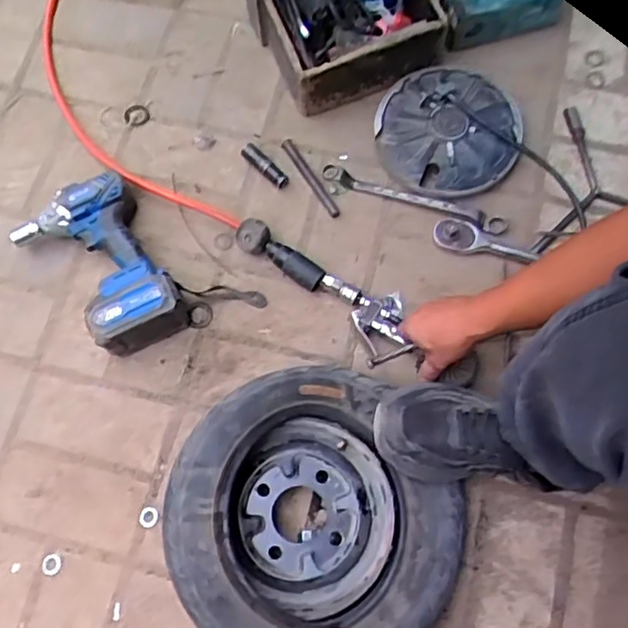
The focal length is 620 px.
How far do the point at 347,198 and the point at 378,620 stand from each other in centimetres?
53.9

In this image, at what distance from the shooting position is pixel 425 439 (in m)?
0.66

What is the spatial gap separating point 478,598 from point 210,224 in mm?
585

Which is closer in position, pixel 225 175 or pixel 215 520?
pixel 215 520

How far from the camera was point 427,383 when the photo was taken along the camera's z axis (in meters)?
0.73

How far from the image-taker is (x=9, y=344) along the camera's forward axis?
2.768 ft

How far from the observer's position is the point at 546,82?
89.6 centimetres

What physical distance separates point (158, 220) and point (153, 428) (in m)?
0.30

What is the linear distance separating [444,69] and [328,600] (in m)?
0.73

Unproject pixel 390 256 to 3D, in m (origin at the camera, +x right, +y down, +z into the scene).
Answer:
(0.105, -0.079, 0.855)

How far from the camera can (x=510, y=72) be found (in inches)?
35.48

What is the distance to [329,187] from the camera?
884 millimetres

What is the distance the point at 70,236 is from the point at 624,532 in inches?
31.16

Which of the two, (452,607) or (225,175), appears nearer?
(452,607)

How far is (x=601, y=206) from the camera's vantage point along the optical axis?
2.774 feet

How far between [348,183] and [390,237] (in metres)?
0.10

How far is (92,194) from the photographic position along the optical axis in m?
0.83

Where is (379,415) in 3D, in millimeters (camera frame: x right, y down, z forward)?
(73, 112, 685)

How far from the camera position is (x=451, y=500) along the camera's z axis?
2.308 ft

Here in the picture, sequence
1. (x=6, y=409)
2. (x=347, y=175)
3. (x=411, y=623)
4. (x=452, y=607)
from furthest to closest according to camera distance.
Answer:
(x=347, y=175) → (x=6, y=409) → (x=452, y=607) → (x=411, y=623)

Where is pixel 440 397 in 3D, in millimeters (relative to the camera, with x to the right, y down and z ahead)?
(141, 93, 692)

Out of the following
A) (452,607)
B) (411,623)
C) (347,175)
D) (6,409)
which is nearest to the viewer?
(411,623)

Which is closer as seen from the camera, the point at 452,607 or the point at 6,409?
the point at 452,607
